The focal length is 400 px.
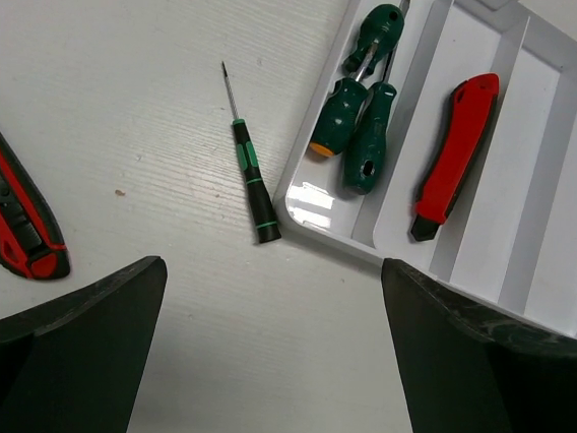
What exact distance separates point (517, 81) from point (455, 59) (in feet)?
0.245

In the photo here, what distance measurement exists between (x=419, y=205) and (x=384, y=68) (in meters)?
0.124

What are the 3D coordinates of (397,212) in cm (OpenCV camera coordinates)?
(9.5, -0.3, 34.6)

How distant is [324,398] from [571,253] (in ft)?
0.947

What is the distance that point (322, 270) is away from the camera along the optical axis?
327mm

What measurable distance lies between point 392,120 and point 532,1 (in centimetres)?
22.5

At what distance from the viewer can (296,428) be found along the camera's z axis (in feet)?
1.018

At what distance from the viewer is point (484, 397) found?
73mm

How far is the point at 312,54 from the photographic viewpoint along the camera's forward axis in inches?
13.41

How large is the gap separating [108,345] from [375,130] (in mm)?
263

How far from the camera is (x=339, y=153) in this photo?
33.6 cm

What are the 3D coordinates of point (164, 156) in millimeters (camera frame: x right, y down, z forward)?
(-94, -46, 301)

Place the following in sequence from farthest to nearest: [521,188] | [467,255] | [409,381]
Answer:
[521,188], [467,255], [409,381]

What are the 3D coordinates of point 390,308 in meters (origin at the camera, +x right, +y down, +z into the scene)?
(0.036, 0.032, 0.140)

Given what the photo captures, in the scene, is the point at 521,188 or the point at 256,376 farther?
the point at 521,188

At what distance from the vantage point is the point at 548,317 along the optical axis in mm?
383

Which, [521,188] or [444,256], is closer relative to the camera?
[444,256]

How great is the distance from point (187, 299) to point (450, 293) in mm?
229

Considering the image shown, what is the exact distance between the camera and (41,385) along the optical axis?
0.076m

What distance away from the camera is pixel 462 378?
0.081 metres

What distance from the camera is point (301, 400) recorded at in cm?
31.3

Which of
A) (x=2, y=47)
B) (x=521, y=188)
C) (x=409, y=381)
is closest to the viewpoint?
(x=409, y=381)

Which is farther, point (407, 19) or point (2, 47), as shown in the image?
point (407, 19)
